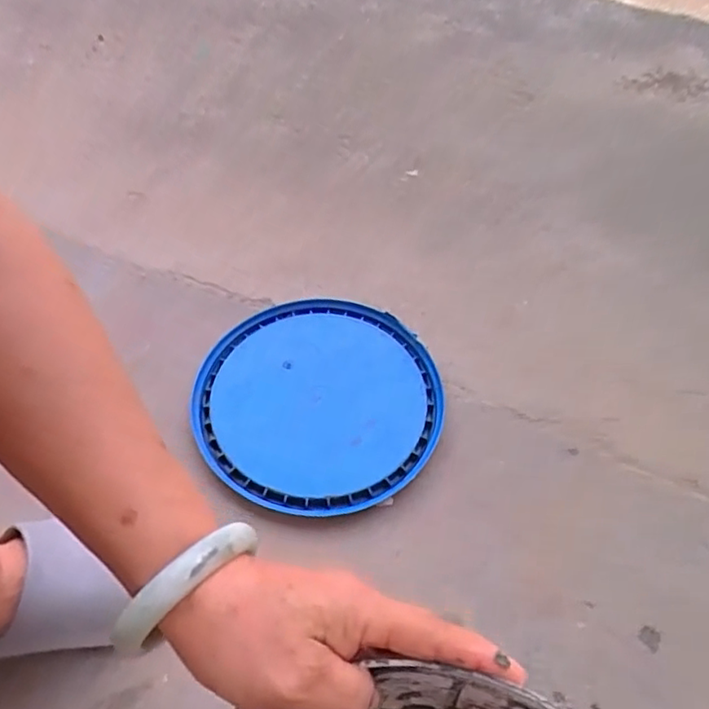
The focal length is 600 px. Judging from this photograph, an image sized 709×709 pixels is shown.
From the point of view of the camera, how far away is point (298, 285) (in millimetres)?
786

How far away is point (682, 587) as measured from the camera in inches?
21.40

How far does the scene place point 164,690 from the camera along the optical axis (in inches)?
18.99

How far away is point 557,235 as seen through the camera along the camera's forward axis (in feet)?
3.158

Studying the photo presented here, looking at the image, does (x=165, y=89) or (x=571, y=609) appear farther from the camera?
(x=165, y=89)

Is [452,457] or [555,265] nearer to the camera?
[452,457]

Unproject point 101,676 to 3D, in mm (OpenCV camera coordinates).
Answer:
(-207, 263, 491)

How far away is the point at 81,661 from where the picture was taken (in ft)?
1.646

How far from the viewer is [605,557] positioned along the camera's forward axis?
1.851 feet

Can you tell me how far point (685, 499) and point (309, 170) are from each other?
0.778 m

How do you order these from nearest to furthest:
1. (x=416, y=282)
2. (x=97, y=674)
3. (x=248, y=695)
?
(x=248, y=695) → (x=97, y=674) → (x=416, y=282)

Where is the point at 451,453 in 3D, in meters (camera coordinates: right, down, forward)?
(0.100, 0.102, 0.621)

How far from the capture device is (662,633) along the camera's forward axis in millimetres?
523

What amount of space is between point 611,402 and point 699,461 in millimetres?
105

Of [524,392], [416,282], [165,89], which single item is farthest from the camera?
[165,89]

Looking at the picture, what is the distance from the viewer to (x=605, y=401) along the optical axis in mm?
684

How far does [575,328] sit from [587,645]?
409mm

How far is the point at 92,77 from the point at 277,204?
52.0 cm

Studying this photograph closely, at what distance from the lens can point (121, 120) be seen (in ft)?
3.415

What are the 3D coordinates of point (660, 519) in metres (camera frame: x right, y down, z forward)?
(0.297, 0.160, 0.583)

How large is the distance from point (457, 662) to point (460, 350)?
1.609 ft

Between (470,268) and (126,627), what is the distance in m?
0.678

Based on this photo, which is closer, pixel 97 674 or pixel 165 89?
pixel 97 674
